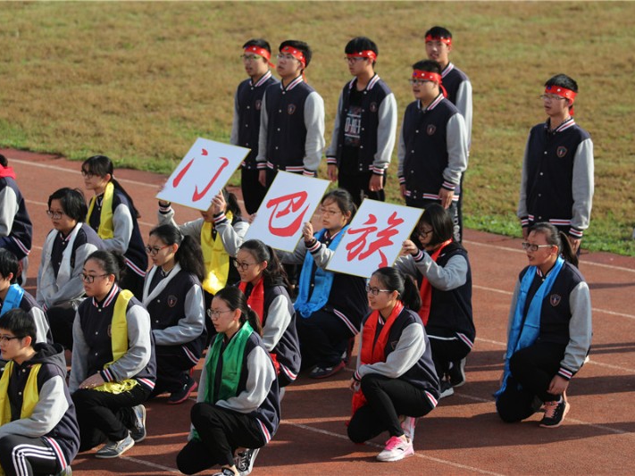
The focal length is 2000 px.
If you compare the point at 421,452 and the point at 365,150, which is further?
the point at 365,150

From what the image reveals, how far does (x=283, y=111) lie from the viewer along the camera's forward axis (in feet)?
65.2

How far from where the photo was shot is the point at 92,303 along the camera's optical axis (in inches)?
536

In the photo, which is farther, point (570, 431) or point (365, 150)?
point (365, 150)

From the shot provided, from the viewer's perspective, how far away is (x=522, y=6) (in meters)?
49.8

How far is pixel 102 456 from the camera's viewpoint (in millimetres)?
13329

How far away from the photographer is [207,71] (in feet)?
133

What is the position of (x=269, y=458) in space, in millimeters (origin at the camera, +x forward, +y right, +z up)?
(13340, -322, -1472)

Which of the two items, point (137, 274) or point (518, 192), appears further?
point (518, 192)

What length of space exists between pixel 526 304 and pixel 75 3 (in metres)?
35.7

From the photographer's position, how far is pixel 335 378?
16078 mm

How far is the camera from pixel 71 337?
52.1 feet

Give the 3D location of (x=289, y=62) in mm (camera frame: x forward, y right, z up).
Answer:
(19595, -271, 1725)

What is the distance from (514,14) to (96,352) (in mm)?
36142

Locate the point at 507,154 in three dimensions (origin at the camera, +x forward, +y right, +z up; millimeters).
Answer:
(32178, 3064, 1338)

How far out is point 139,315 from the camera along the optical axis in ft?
43.8

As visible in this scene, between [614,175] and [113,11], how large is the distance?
2059cm

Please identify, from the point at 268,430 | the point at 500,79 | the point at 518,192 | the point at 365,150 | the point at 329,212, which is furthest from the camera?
the point at 500,79

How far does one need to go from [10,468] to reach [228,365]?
1.62 meters

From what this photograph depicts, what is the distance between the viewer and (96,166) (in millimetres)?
17072

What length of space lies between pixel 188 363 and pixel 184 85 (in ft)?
80.1

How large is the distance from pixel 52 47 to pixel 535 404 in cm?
2937

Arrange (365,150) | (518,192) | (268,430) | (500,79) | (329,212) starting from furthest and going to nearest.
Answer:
1. (500,79)
2. (518,192)
3. (365,150)
4. (329,212)
5. (268,430)
